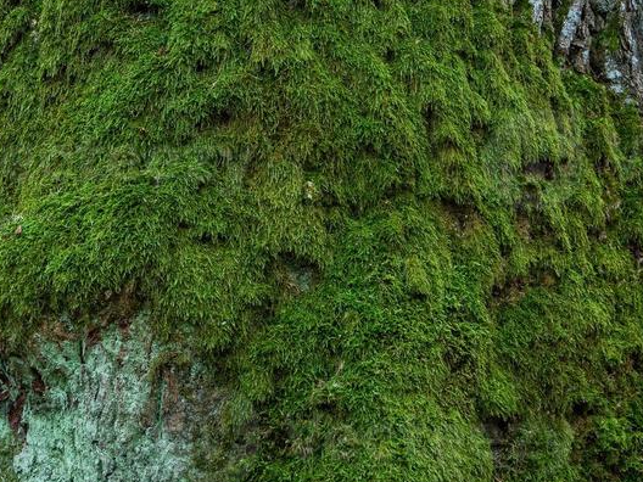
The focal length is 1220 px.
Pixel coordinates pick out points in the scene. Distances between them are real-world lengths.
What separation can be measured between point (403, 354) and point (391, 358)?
0.10 feet

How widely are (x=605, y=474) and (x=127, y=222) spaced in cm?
134

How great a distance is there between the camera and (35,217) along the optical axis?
9.71 ft

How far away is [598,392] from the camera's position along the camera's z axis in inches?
123

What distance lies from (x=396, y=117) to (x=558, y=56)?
1.92 feet

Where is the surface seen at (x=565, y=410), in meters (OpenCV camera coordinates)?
(0.61, 0.42, 3.07)

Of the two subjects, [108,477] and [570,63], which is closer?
[108,477]

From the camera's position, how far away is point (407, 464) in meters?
2.73

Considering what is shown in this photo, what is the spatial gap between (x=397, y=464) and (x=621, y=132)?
4.14 ft

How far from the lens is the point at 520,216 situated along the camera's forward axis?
124 inches

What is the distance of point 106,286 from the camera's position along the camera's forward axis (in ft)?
9.40

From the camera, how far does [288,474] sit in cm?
280

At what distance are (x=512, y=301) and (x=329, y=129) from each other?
0.63 meters

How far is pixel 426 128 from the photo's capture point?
3089 mm

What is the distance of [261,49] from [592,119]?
3.18 feet

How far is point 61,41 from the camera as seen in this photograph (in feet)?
10.2

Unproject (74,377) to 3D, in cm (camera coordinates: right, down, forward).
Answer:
(-59, 32, 290)

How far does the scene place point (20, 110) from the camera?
10.2 ft

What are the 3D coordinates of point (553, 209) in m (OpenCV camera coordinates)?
(0.60, -0.08, 3.19)
